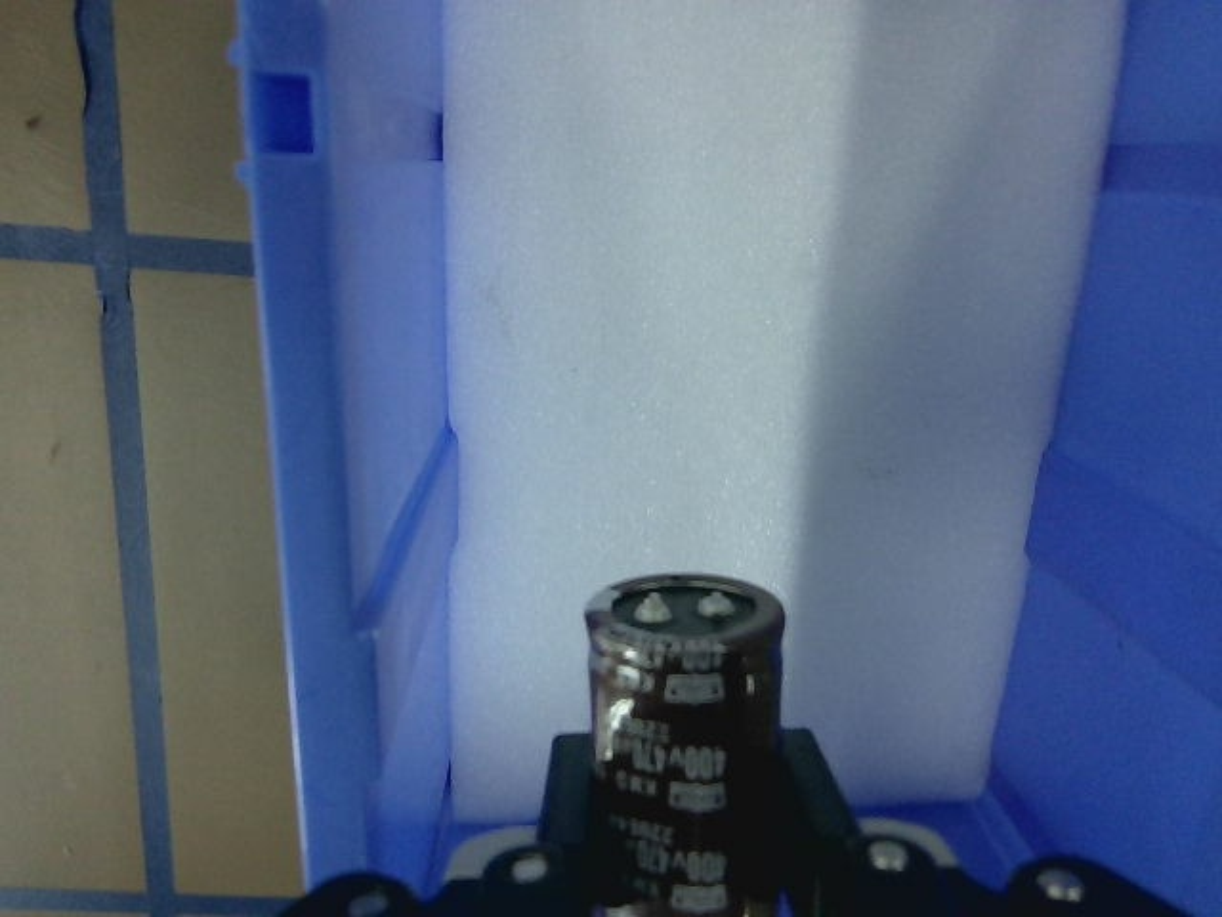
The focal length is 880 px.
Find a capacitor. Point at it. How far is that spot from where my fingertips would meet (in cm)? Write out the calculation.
Where the fingertips would meet: at (682, 784), depth ~ 16.0 cm
Capacitor: at (684, 644), depth ~ 12.3 cm
Forward = object depth - fingertip depth = 12.3 - 16.0 = -3.7 cm
Right of the fingertips ~ -0.2 cm
Down from the fingertips ~ -3.3 cm
Distance = sqrt(forward**2 + right**2 + down**2) = sqrt((-3.7)**2 + (-0.2)**2 + (-3.3)**2) = 5.0 cm
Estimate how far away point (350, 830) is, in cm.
16.0
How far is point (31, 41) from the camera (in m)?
0.237
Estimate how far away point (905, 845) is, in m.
0.114
